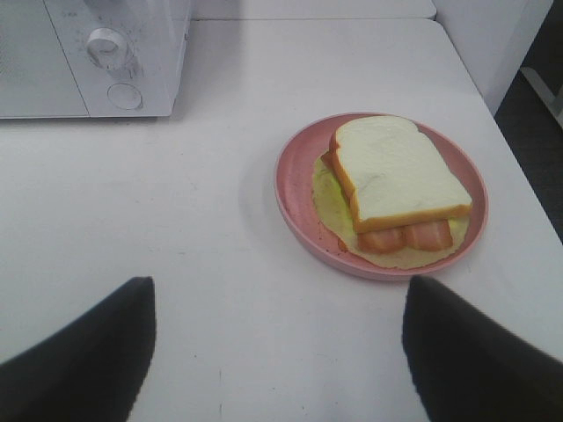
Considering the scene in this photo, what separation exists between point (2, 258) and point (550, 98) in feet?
5.588

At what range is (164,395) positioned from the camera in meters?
0.334

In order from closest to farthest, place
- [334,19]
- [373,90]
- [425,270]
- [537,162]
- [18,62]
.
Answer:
[425,270], [18,62], [373,90], [334,19], [537,162]

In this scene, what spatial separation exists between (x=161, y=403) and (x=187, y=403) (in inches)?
0.77

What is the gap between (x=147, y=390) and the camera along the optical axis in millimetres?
335

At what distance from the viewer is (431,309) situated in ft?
0.340

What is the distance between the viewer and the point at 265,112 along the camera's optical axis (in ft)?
1.785

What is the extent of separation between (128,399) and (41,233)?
0.377 m

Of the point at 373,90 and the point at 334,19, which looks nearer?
the point at 373,90

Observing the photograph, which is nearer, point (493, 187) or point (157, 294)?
point (157, 294)

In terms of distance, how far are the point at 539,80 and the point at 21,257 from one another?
1765 millimetres

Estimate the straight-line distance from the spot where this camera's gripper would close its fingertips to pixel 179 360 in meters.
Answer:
0.263

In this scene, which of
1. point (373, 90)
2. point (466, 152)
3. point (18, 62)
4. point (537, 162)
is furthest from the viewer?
point (537, 162)

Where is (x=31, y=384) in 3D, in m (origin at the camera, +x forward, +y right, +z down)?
(0.068, -0.038, 0.029)

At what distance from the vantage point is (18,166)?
0.478 metres

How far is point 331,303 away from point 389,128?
19.1 centimetres

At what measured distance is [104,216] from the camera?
438 mm

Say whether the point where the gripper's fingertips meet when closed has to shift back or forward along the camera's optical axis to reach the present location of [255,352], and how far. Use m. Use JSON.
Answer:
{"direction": "forward", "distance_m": 0.234}

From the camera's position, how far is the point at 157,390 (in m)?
0.335

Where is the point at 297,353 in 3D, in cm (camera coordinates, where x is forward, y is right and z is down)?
(35.5, 1.3, 12.8)

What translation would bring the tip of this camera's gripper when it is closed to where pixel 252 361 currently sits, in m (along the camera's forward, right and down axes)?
(0.230, -0.024, 0.101)

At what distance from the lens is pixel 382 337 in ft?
1.200

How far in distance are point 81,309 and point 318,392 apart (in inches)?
8.17

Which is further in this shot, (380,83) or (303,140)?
(380,83)

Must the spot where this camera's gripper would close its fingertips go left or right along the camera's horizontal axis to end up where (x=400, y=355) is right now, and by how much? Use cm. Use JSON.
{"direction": "right", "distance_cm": 9.6}

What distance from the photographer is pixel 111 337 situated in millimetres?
90

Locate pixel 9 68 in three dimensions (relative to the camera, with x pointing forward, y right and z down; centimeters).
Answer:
(45.3, -27.7, -13.0)
